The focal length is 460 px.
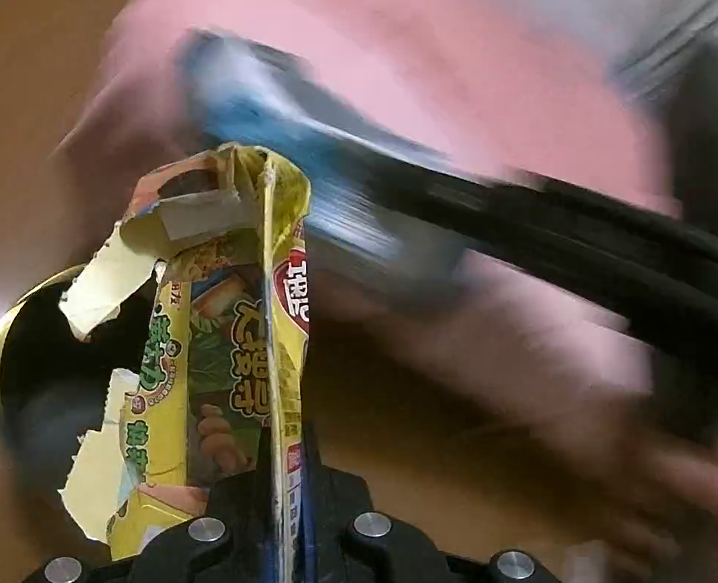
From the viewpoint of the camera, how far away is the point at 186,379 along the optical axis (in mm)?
115

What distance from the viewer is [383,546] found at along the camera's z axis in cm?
6.8

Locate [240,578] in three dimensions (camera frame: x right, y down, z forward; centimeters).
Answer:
(-1.7, 4.6, 6.2)

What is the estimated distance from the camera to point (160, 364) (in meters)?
0.118

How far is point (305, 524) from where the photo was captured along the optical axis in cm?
7.7

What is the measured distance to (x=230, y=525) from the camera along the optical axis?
2.87 inches

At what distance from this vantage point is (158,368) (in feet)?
0.386

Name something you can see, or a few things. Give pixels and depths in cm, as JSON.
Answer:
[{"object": "torn yellow snack wrapper", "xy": [232, 349], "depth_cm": 11.6}]

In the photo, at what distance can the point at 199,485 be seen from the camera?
10.3 centimetres

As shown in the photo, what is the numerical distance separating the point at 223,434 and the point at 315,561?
0.162 ft

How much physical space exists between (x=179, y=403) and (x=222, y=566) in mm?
58

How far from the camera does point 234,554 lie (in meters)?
0.067

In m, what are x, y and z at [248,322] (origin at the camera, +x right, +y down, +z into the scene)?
(-0.029, 0.008, 0.117)
